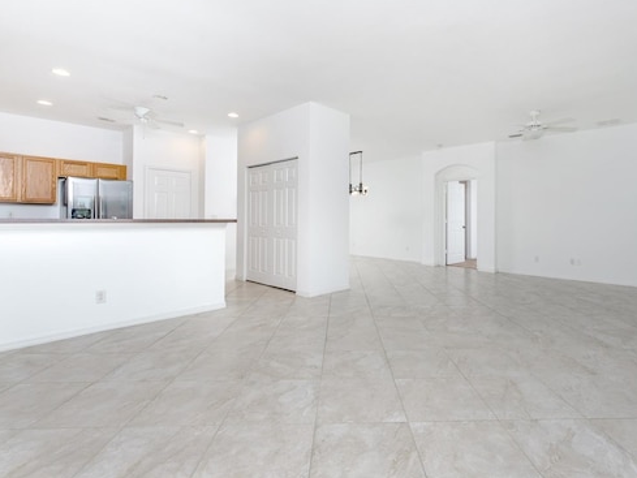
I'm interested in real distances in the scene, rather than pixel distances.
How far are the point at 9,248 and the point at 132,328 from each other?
124 centimetres

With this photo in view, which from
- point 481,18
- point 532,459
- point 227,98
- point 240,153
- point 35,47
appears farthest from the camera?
point 240,153

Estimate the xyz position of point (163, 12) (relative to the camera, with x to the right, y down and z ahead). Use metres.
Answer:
(-1.25, -1.85, 2.82)

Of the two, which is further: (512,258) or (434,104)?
(512,258)

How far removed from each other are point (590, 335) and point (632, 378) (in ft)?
3.20

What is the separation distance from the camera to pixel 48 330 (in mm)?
3332

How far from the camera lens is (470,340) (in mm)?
3065

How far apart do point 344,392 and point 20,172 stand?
6243 mm

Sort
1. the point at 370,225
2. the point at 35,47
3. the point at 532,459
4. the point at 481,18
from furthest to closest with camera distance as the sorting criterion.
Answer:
the point at 370,225, the point at 35,47, the point at 481,18, the point at 532,459

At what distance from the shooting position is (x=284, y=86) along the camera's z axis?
14.0 feet

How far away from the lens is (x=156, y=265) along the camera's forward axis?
3919mm

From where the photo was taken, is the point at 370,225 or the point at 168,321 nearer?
the point at 168,321

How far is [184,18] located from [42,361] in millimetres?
2985

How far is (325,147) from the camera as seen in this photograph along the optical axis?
4998 millimetres

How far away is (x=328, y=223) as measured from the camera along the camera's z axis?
5102 millimetres

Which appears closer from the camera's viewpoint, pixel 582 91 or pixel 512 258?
pixel 582 91

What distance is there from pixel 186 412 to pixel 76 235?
2.34 metres

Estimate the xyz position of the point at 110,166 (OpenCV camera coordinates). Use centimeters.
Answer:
(-370, -132, 635)

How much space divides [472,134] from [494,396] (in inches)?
222

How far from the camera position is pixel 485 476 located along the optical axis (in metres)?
1.44

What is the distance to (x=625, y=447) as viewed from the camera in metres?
1.56

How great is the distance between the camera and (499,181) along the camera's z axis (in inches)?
276

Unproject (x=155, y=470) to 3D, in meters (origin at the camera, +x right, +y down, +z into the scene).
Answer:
(-0.70, 1.00, 1.56)
